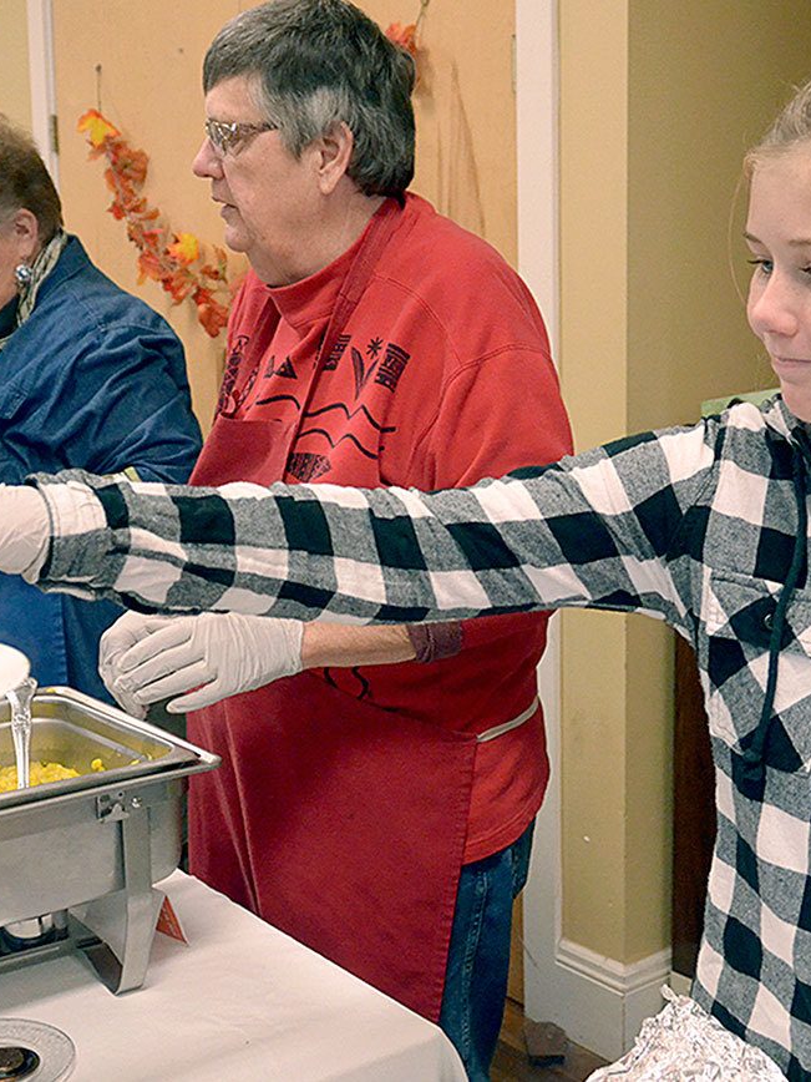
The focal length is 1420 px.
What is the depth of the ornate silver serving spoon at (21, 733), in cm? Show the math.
Edge pixels: (23, 681), (18, 789)
True span across the line of sight ≈ 10.8 cm
Span in the image = √((23 − 18)² + (789 − 681)²) = 108 px
Depth = focal length × true span / span in the image = 1420 × 10.8 / 108 = 142.0 cm
